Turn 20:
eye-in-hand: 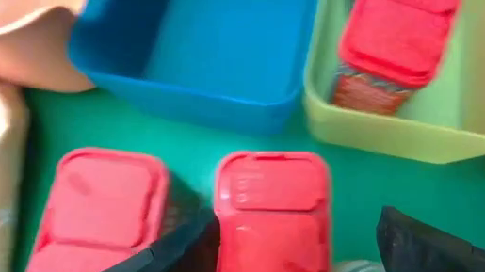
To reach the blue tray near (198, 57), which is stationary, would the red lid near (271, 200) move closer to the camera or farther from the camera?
farther

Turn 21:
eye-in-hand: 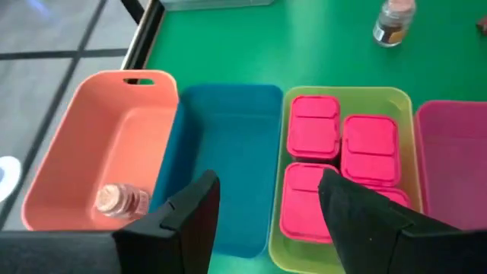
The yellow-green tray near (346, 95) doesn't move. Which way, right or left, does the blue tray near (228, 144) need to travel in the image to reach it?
right

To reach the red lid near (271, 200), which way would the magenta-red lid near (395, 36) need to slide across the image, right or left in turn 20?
left

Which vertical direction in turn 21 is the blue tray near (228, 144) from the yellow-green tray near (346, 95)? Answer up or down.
down

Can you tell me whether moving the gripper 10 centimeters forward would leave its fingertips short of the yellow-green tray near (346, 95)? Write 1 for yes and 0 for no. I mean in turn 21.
1

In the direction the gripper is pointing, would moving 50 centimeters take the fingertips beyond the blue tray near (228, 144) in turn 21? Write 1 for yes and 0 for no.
1

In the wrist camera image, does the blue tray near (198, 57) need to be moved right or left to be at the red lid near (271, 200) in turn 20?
right

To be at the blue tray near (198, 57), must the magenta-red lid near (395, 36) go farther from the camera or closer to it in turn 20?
farther

